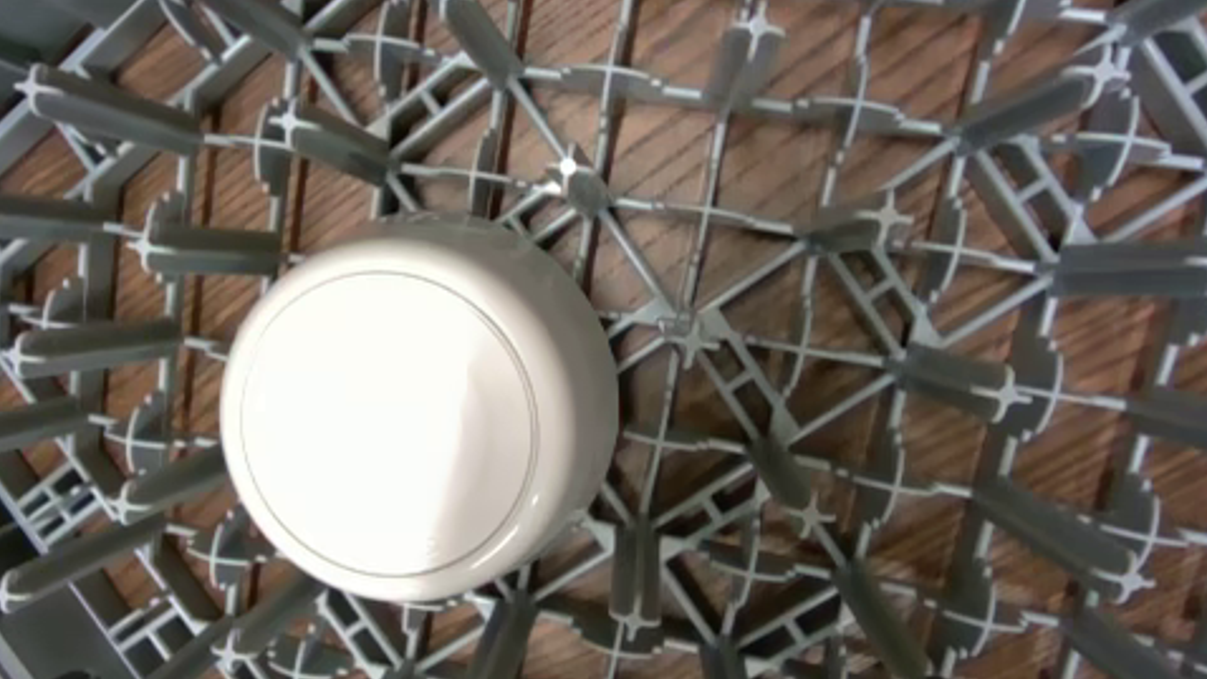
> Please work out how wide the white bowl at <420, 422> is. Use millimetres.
116 mm
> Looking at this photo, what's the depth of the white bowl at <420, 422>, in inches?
8.5 in
